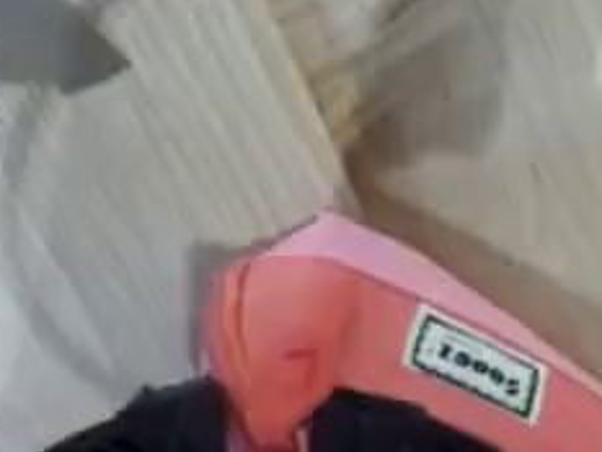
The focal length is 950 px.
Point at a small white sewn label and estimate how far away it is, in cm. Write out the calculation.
Pixel: (453, 355)
Edges: (411, 332), (542, 394)
Size in pixels = sqrt((542 - 411)^2 + (394 - 332)^2) = 145 px
Physical size: about 3.4 cm
Depth = focal length * physical size / size in pixels = 950 * 3.4 / 145 = 22.3 cm
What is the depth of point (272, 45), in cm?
25.5
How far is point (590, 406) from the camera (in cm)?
22.1
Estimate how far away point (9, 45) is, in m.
0.265
